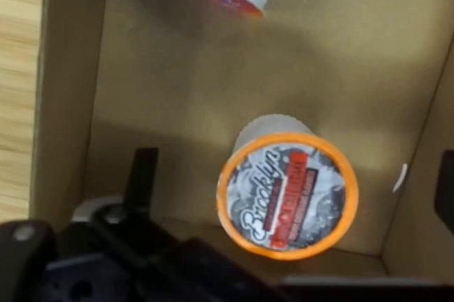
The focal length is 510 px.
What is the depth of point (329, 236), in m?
0.186
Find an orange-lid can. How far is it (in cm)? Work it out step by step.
Position in the image: (288, 186)
Opposite edges: (226, 163), (352, 221)
Apparent span = sqrt((352 - 226)**2 + (221 - 163)**2) = 139 px
Actual span ~ 5.0 cm
Distance from the camera = focal length * actual span / apparent span = 510 * 5.0 / 139 = 18.3 cm
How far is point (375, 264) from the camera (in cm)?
23.6
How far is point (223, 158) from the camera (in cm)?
23.0
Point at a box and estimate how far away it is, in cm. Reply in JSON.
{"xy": [452, 35], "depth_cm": 20.8}
